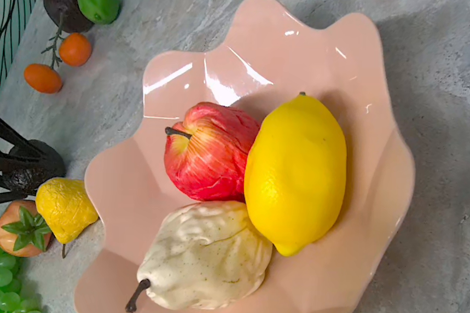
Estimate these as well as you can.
less depth (the lemon at (x=298, y=154) vs the apple): The lemon
the lemon at (x=298, y=154)_width: 5.6 centimetres
